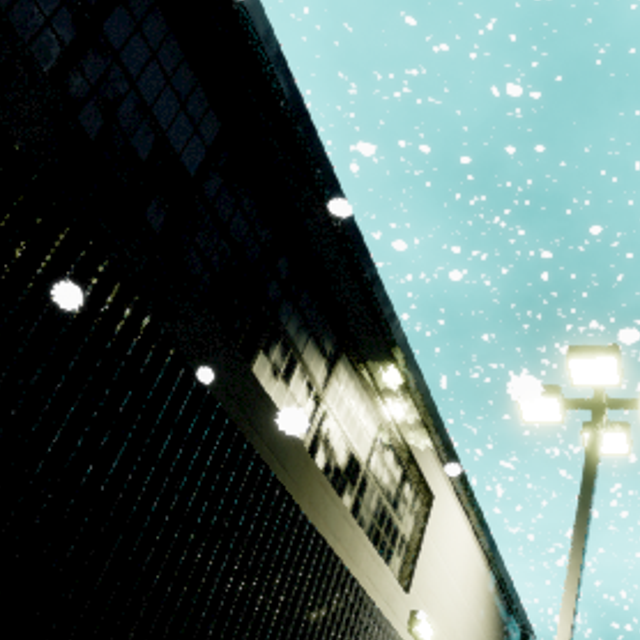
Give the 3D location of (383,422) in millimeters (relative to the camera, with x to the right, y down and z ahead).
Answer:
(761, 1264, 8836)

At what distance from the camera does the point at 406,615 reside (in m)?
8.86

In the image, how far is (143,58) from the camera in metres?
5.58

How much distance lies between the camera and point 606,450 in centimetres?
1198

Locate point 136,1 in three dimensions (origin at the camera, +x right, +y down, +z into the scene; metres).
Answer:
(-1.26, -2.11, 5.57)

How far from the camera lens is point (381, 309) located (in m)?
8.29

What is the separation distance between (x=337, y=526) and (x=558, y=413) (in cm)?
563

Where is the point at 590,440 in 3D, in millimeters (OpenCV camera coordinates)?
(3999, 1827, 10872)

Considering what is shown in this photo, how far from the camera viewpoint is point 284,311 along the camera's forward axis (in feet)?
23.0

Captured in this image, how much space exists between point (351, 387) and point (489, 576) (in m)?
5.89

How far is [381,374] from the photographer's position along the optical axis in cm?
848

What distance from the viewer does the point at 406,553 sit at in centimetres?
931

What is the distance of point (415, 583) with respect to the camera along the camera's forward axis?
9163 millimetres

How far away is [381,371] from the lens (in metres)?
8.49
